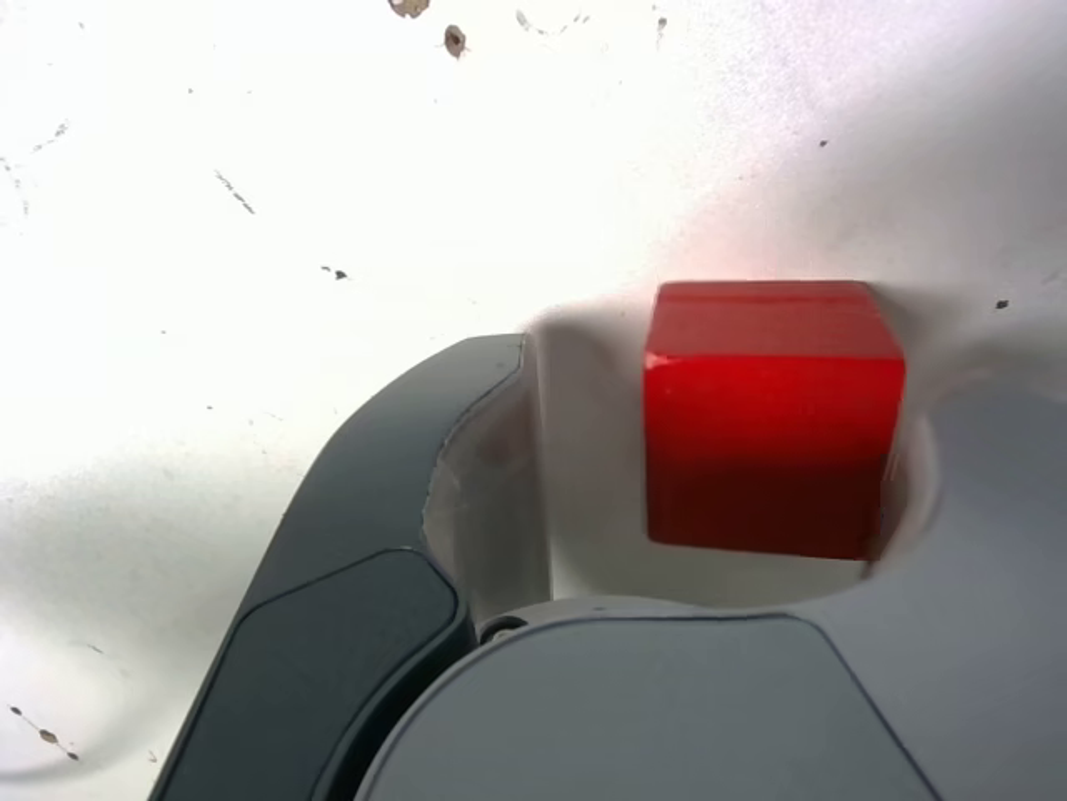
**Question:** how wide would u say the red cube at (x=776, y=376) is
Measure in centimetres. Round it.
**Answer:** 4 centimetres

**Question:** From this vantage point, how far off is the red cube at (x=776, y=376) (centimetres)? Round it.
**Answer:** 10 centimetres

